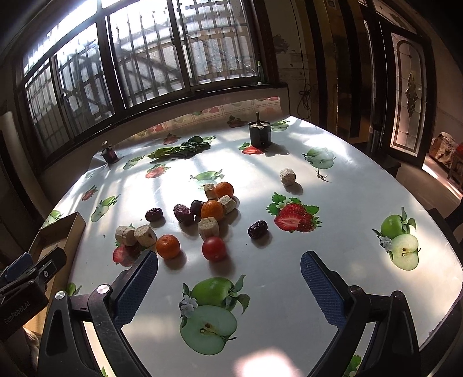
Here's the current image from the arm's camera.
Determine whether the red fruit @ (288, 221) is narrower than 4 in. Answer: yes
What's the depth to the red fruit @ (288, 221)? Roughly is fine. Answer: roughly 24 cm
